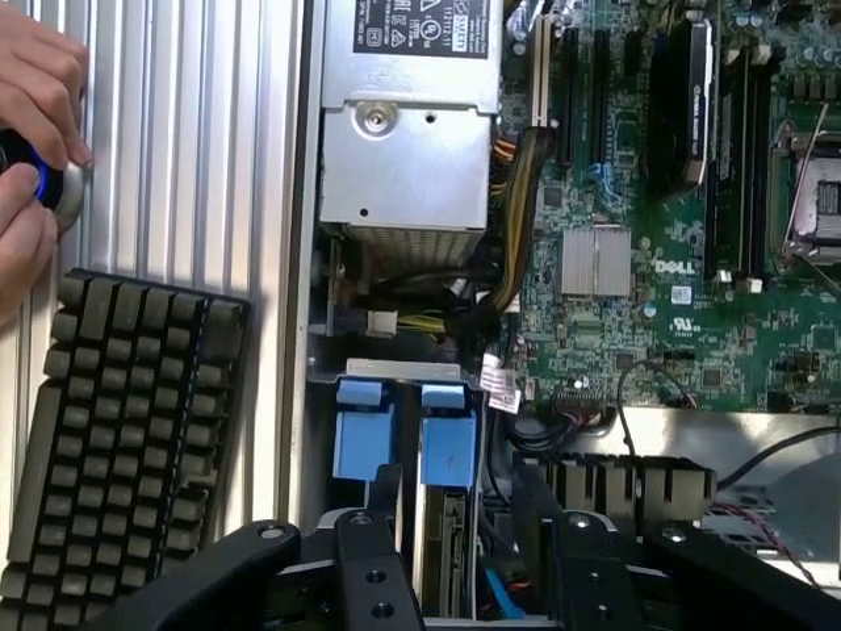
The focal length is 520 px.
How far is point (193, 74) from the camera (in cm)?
36.6
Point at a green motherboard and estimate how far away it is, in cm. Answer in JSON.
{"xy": [737, 345], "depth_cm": 34.0}
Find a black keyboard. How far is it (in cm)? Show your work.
Pixel: (136, 408)
Edge pixels: (28, 446), (216, 484)
Size in pixels = √((216 − 28)² + (484 − 446)²) = 192 px
Actual size ≈ 12.1 cm
Depth = focal length × actual size / size in pixels = 520 × 12.1 / 192 = 32.8 cm
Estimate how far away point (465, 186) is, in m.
0.19
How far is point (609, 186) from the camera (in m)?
0.33
